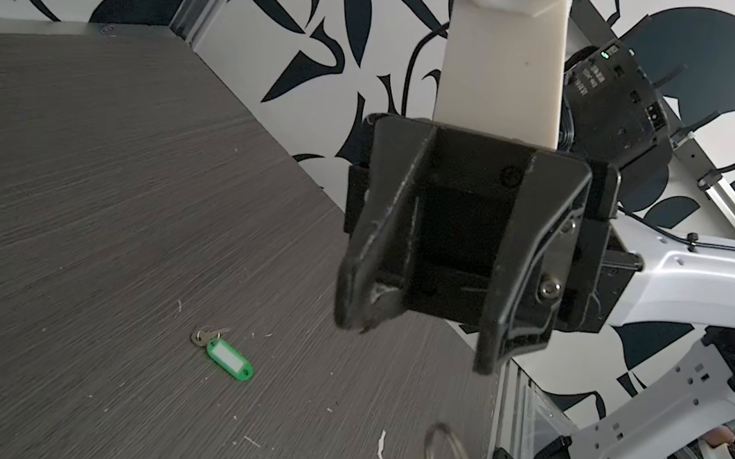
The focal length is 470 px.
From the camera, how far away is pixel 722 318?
30.7cm

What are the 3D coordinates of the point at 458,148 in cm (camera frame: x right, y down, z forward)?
(3.3, -2.6, 16.0)

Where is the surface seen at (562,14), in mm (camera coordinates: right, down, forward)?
(63, -65, 142)

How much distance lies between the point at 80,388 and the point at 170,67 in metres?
0.467

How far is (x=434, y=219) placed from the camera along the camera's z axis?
0.167 m

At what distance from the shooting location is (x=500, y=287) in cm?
11.1

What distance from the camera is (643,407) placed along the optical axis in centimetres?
40.6

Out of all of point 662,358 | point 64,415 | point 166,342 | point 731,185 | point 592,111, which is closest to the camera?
point 592,111

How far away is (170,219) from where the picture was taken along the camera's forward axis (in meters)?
0.547

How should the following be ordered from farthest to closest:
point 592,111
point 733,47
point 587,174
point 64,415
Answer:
point 733,47 → point 64,415 → point 592,111 → point 587,174

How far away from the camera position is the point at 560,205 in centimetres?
13.2

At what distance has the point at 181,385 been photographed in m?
0.434

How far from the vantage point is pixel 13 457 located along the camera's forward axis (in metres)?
0.340

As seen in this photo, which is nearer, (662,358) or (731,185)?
(731,185)

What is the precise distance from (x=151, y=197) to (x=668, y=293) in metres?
0.507

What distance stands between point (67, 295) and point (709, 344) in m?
0.547

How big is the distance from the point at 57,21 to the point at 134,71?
87mm

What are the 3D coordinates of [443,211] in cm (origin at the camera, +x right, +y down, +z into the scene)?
(2.9, -0.6, 16.5)

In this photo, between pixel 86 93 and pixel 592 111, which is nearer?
pixel 592 111

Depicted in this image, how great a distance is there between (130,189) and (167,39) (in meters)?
0.317

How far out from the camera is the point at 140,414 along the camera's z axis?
0.400m

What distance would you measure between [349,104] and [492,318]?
700 millimetres

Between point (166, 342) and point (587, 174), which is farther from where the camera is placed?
point (166, 342)
